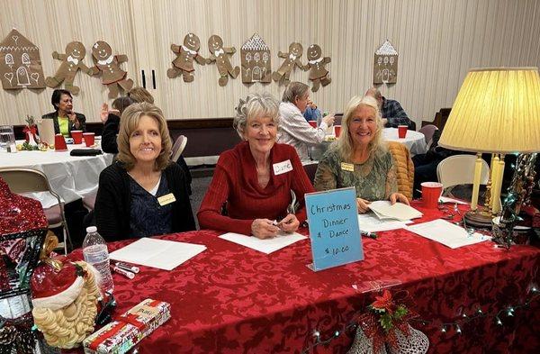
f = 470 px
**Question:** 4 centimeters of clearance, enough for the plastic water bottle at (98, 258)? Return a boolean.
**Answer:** false

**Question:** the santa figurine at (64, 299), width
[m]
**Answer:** around 0.145 meters

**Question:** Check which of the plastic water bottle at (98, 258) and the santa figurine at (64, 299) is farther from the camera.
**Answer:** the plastic water bottle

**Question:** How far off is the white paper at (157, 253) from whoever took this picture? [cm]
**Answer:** around 150.1 centimeters

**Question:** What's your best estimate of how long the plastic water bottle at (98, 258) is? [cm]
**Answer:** around 19.3 centimeters

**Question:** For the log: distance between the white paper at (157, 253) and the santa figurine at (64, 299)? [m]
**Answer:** around 0.504 meters

